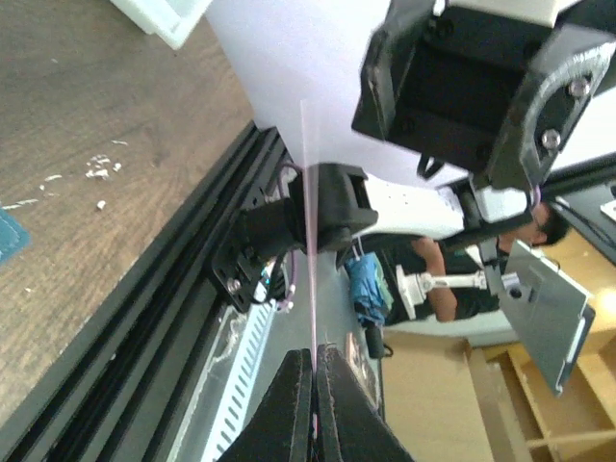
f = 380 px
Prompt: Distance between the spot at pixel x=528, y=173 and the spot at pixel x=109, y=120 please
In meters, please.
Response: roughly 0.303 m

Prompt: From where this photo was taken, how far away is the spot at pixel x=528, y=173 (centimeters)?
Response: Close to 15.1 cm.

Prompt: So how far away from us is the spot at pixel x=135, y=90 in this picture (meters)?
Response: Looks like 0.347 m.

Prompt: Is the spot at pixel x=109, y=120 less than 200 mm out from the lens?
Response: No.

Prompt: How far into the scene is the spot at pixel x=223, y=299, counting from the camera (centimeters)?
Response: Approximately 37.1 cm.

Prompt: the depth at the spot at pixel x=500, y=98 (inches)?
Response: Roughly 6.9 in.

